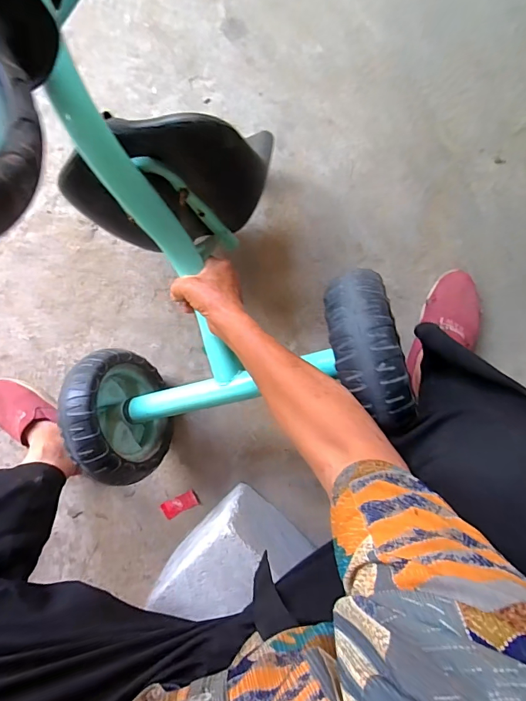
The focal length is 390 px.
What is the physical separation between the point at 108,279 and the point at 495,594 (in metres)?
0.679

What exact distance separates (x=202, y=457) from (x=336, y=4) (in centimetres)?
79.1

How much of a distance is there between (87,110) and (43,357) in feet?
1.550

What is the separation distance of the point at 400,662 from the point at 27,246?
0.784 m

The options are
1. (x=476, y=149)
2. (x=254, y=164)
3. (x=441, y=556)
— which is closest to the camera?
(x=441, y=556)

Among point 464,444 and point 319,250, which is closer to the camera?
point 464,444

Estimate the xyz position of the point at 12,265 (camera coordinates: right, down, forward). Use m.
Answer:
(-0.453, -0.154, 0.705)

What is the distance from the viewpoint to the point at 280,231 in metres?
0.656

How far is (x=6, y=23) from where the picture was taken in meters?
0.311

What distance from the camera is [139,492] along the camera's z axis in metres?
0.690

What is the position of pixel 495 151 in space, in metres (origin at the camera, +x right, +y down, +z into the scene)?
(0.377, -0.323, 0.634)

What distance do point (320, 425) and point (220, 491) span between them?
386 mm

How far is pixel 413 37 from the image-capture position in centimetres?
63.8

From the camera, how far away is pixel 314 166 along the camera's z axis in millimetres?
653

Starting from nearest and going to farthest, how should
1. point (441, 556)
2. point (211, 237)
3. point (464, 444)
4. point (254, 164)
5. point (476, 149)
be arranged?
1. point (441, 556)
2. point (464, 444)
3. point (254, 164)
4. point (211, 237)
5. point (476, 149)

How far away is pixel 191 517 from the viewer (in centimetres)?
68.5

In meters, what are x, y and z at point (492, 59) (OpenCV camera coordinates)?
(0.364, -0.463, 0.621)

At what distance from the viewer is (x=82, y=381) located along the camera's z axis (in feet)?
1.687

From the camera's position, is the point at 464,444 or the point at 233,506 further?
the point at 233,506

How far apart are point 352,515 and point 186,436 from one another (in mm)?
455

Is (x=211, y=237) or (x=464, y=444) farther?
(x=211, y=237)

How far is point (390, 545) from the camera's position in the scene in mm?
223

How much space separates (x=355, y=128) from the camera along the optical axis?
64.7 cm
